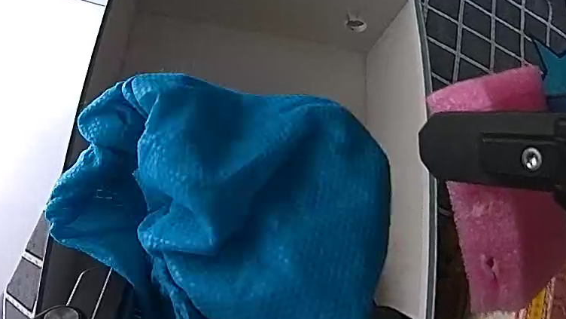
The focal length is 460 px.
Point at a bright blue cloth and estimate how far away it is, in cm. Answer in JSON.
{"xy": [241, 213], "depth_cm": 7.5}
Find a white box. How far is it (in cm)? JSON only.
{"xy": [241, 16], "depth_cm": 35.4}
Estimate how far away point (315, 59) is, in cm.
36.7
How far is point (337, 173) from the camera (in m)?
0.082
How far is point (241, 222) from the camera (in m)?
0.075
